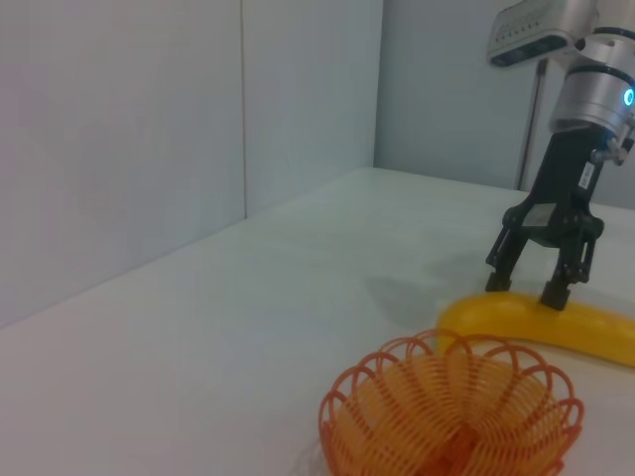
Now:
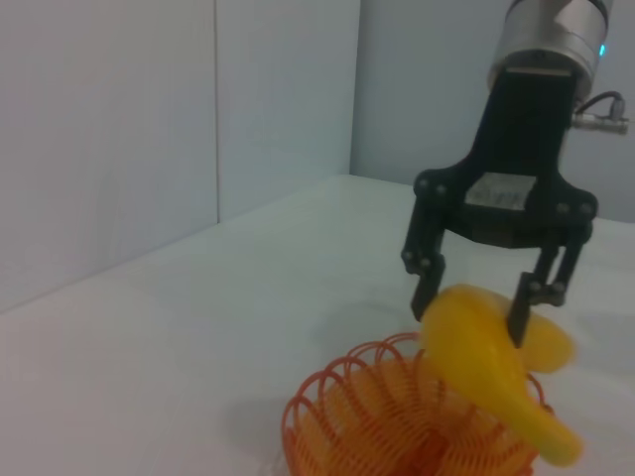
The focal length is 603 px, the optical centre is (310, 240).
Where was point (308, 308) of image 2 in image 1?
[337, 303]
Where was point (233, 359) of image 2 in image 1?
[266, 353]
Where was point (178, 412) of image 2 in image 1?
[216, 405]
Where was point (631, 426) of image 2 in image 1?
out of view
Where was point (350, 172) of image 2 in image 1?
[374, 164]
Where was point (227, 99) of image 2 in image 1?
[254, 97]
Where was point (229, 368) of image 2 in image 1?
[263, 362]
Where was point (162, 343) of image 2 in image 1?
[197, 338]
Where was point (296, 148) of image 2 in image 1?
[321, 143]
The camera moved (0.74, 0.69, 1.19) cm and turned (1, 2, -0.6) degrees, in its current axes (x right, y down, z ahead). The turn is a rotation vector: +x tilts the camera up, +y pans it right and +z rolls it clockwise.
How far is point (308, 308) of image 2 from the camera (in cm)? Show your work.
Match in image 1: (337, 303)
Lens distortion: small
Corrected for the turn = (337, 303) rotated by (-1, -2, 0.6) degrees = (315, 314)
Parallax in x = 315 - 308 = 7 px, too small to triangulate
Depth by eye ≈ 57.1 cm
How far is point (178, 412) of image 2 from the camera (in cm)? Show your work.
Match in image 1: (216, 405)
Lens distortion: small
Corrected for the turn = (216, 405) rotated by (-1, -2, 0.6) degrees = (192, 416)
Parallax in x = 192 - 178 = 14 px
Pixels from centre = 192 - 310 = -118 px
Depth = (focal length · move right - pixels from centre · move ahead) / parallax = (603 · 0.74 - (-118) · 1.19) / 14 = (446.22 - (-140.42)) / 14 = 586.64 / 14 = 41.9 cm
